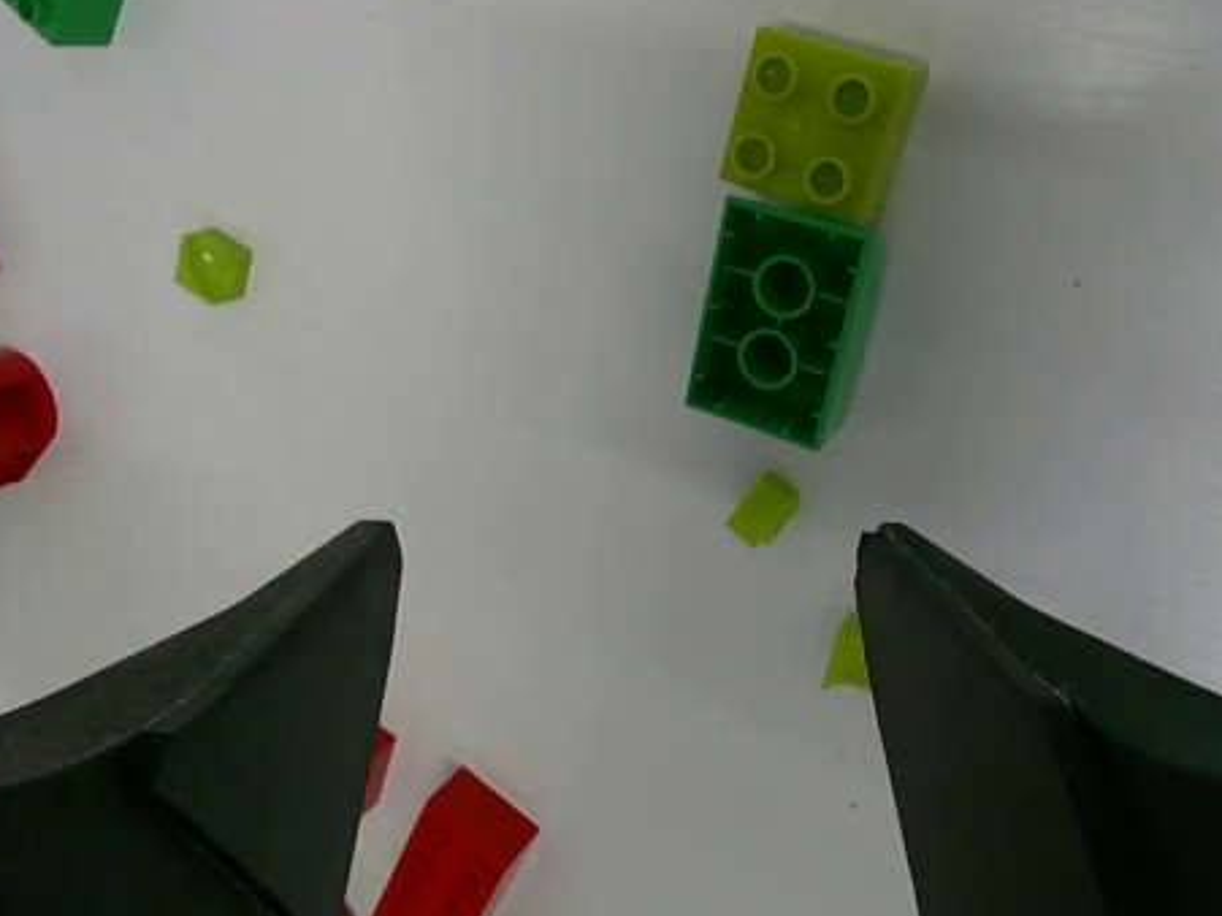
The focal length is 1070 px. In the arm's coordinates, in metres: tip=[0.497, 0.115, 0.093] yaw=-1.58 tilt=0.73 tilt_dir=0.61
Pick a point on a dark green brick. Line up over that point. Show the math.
Dark green brick: pixel (784, 321)
Going straight down, the gripper lands at: (821, 386)
Offset right in the picture ≈ -0.009 m
Offset up in the picture ≈ 0.014 m
Picture right, in the arm's axes = (cos(yaw), sin(yaw)) = (cos(-1.58), sin(-1.58)) = (-0.009, -1.000)
Picture up, in the arm's axes = (-sin(yaw), cos(yaw)) = (1.000, -0.009)
Move = offset right × picture right + offset up × picture up = -0.009 × (-0.009, -1.000) + 0.014 × (1.000, -0.009) = (0.014, 0.009) m
Target = tip + move = (0.497, 0.115) + (0.014, 0.009) = (0.511, 0.124) m
Length of the move = √(0.014² + 0.009²) = 0.017 m
Lined up before moving (within 0.02 m)? 0.017 < 0.02, so yes
